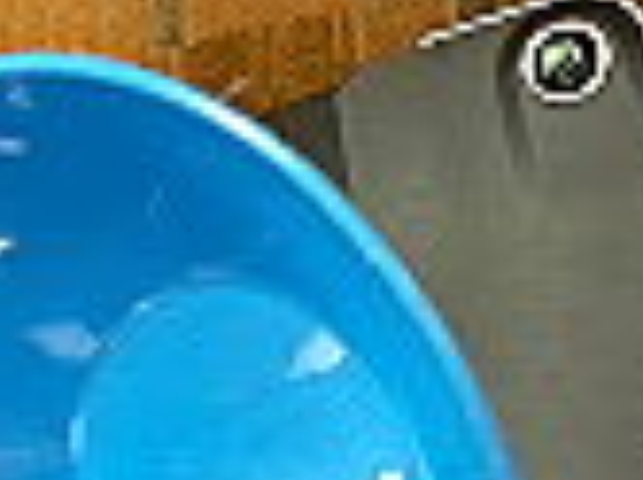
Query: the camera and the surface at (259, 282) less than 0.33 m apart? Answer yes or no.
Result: yes
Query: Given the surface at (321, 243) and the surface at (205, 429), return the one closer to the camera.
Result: the surface at (321, 243)
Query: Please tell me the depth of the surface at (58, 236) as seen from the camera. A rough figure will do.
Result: 0.16 m
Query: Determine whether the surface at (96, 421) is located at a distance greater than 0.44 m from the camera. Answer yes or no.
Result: no
